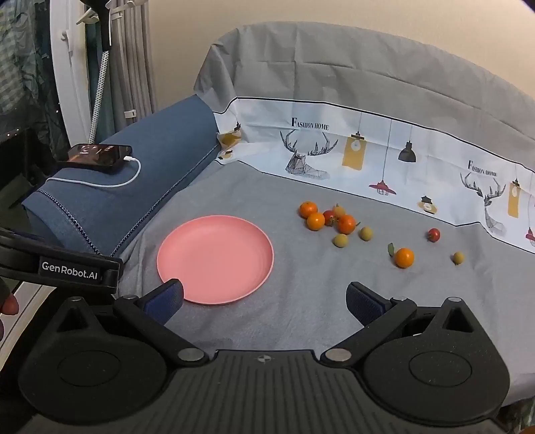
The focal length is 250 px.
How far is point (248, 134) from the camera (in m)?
0.782
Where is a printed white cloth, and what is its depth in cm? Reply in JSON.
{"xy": [367, 147], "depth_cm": 69.7}
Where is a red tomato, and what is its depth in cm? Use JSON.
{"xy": [433, 234], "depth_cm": 48.0}
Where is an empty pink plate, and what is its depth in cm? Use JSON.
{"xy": [214, 259], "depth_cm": 43.5}
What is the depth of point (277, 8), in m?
0.655
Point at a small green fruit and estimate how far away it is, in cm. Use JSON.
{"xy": [458, 258], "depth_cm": 42.8}
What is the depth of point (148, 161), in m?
0.459
